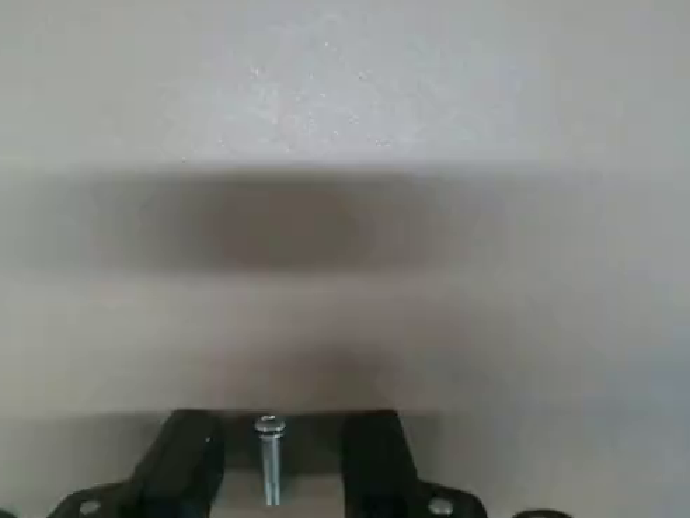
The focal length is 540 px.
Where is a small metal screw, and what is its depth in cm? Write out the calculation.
Pixel: (268, 456)
Opposite edges: (269, 414), (269, 506)
Size in the image = 506 - 414 = 92 px
Physical size: about 2.9 cm
Distance = focal length * physical size / size in the image = 540 * 2.9 / 92 = 17.0 cm
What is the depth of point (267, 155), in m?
0.150
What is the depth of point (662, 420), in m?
0.162
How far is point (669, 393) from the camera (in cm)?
16.0
